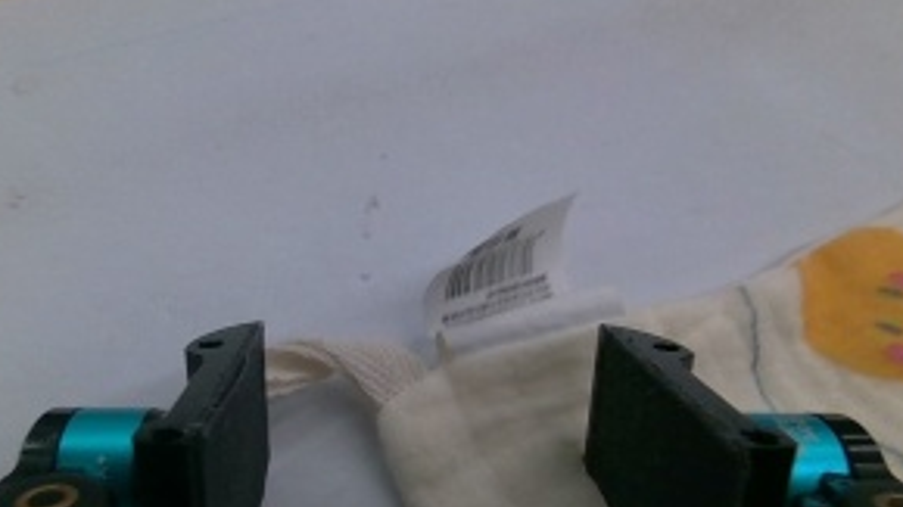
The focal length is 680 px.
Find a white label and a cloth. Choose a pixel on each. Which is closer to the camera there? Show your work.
White label: pixel (502, 278), depth ≈ 10.7 cm
Cloth: pixel (870, 334), depth ≈ 12.7 cm
Comparison: 10.7 < 12.7
Answer: white label
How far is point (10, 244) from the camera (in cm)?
13.1
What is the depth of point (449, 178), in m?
0.142
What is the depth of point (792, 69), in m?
0.163
